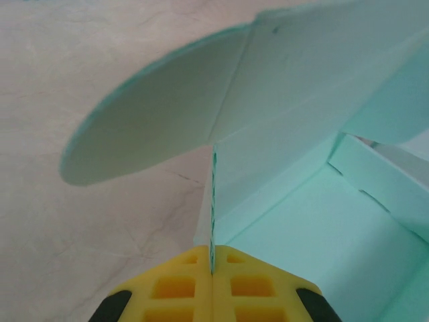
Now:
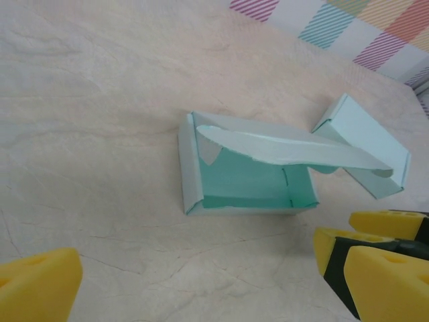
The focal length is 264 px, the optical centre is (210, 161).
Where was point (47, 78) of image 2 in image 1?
out of view
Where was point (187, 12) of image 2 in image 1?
[104, 34]
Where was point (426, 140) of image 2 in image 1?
out of view
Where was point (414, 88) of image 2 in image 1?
out of view
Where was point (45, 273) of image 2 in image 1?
on the gripper
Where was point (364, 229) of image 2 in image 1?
out of view
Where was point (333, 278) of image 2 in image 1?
moved
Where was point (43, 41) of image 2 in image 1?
out of view
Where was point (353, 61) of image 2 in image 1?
out of view
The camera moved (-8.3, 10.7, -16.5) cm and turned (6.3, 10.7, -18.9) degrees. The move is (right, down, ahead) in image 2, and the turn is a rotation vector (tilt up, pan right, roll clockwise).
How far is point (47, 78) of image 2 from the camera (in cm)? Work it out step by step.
In image 1: out of view, so can't triangulate
Estimated depth ≈ 28.2 cm
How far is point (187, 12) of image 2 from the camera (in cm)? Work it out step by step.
In image 1: (104, 34)
Lens distortion: small
With the camera's turn undone = (104, 34) rotated by (-6.3, -10.7, 18.9) degrees = (96, 24)
Disparity in x = 96 - 187 = -91 px
Pixels from centre = 96 - 210 = -114 px
Depth = (focal length × move right - pixels from centre × move ahead) / disparity = (264 × (-8.3) - (-114) × (-16.5)) / (-91) = (-2191.2 - 1881) / (-91) = -4072.2 / (-91) = 44.7 cm
